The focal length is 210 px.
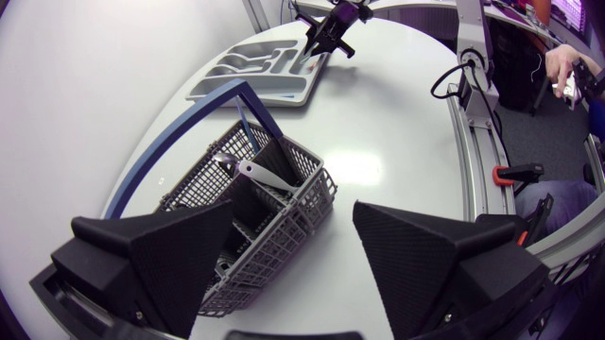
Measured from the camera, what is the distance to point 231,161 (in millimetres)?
252

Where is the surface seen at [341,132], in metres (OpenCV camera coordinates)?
(0.088, -0.039, 0.384)

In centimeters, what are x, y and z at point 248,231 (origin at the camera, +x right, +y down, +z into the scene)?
(-5.1, 8.8, 22.7)

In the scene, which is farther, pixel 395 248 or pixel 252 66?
pixel 252 66

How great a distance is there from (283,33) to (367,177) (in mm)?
702

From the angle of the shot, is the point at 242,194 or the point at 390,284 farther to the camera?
the point at 242,194

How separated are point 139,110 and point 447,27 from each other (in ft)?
7.574

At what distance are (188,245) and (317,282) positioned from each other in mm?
241

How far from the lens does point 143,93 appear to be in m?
0.611

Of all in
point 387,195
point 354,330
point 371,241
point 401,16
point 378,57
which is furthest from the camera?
point 401,16

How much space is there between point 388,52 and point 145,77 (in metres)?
0.810

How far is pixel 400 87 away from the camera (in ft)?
1.352

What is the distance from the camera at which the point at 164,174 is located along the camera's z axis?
18.26 inches

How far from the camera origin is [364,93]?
16.85 inches

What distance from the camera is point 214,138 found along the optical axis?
48.1 cm

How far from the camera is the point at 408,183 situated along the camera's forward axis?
0.952ft

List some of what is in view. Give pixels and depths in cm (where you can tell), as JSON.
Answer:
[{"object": "thin blue stick", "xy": [247, 127], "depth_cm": 28.7}, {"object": "basket", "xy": [283, 204]}]

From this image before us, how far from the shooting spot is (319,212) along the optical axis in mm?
262
